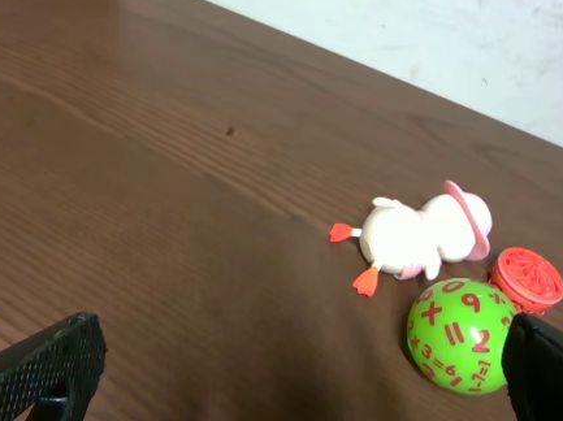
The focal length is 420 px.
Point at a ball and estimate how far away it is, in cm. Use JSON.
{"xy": [463, 312], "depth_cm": 23.0}
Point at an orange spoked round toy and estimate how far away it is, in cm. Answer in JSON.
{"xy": [525, 277], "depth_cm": 31.9}
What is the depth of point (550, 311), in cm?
33.2
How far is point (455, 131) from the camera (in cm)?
52.3
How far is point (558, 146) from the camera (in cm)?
56.6
